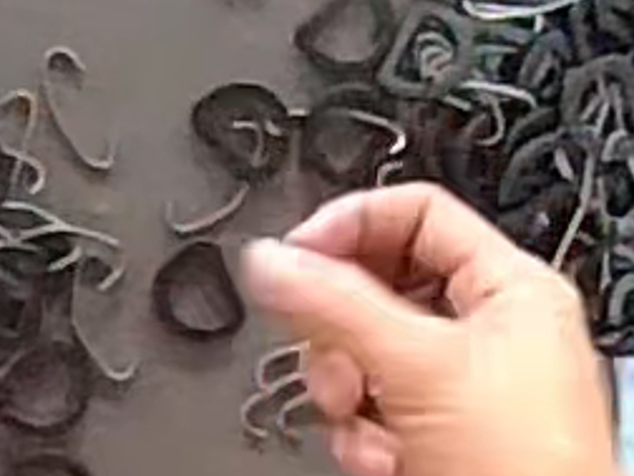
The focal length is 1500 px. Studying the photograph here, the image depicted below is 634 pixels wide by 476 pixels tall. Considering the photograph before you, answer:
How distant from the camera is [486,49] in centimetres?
44.2

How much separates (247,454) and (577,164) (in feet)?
0.413

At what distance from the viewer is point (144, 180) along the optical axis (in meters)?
0.425

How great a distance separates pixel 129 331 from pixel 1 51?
0.285 feet

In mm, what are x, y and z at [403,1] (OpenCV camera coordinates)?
(25, -69, 443)

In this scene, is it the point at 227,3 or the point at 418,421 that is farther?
the point at 227,3

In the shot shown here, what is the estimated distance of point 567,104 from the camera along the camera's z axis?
44.1 cm

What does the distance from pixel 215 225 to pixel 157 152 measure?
2.7 cm

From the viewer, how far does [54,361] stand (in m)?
0.420

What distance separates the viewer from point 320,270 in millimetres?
370

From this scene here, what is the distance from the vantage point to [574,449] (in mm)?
343

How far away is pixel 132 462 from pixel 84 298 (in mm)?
49

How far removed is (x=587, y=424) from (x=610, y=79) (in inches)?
5.06

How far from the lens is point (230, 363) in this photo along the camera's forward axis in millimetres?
434

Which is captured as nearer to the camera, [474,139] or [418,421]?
[418,421]

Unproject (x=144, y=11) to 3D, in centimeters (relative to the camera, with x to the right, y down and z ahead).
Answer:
(-4.9, -6.4, 42.4)

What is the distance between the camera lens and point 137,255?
0.425 m

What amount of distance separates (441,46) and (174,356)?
0.388 feet

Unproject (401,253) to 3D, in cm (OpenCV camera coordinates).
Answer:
(2.1, 0.4, 38.9)

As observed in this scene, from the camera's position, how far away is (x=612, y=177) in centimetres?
44.5
